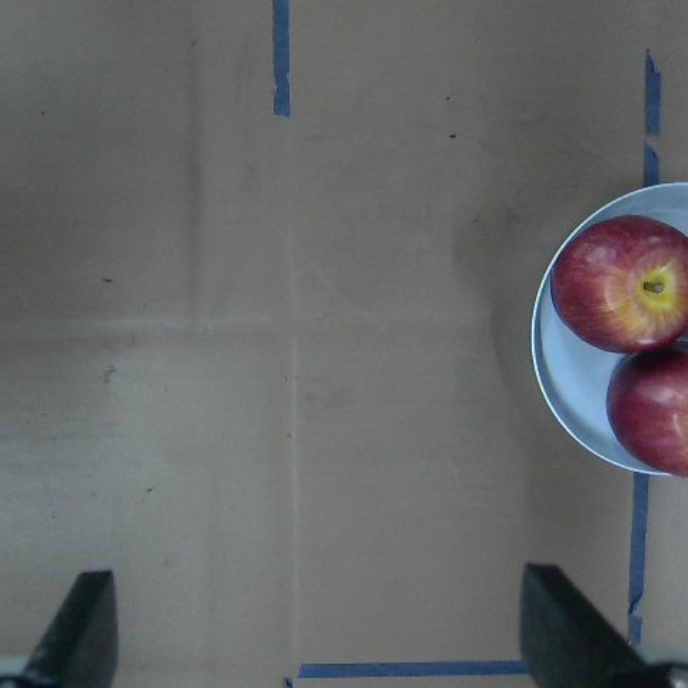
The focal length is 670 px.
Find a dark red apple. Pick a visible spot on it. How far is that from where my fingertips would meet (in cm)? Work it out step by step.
Where the fingertips would meet: pixel (314, 585), depth ≈ 16.0 cm
Dark red apple: pixel (629, 278), depth ≈ 36.1 cm
Forward = object depth − fingertip depth = 36.1 − 16.0 = 20.1 cm
Right of the fingertips ≈ 18.7 cm
Down from the fingertips ≈ -9.4 cm
Straight-line distance = √(forward² + right² + down²) = √(20.1² + 18.7² + (-9.4)²) = 29.0 cm
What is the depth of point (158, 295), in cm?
43.5
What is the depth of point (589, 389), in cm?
43.1
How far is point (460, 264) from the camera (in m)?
0.432
